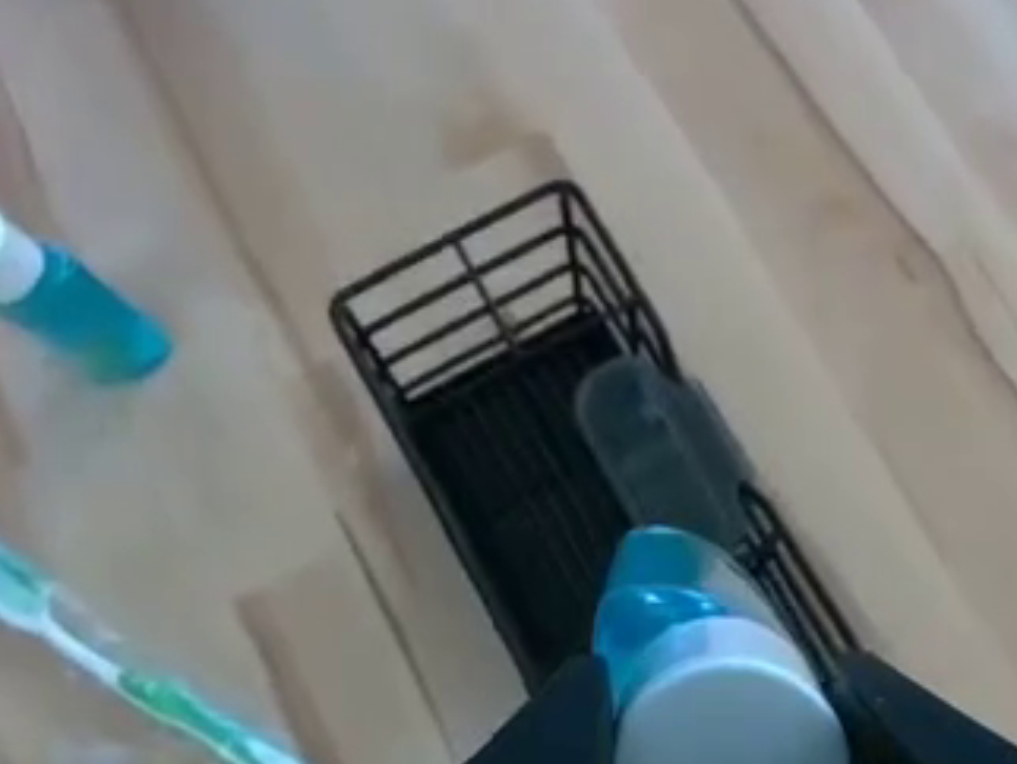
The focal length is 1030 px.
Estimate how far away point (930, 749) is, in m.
0.079
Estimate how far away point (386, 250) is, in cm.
38.5
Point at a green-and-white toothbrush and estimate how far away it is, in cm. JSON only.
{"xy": [7, 585], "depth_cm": 35.1}
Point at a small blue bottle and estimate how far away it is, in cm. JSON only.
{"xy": [17, 273], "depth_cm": 29.8}
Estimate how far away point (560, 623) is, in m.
0.350
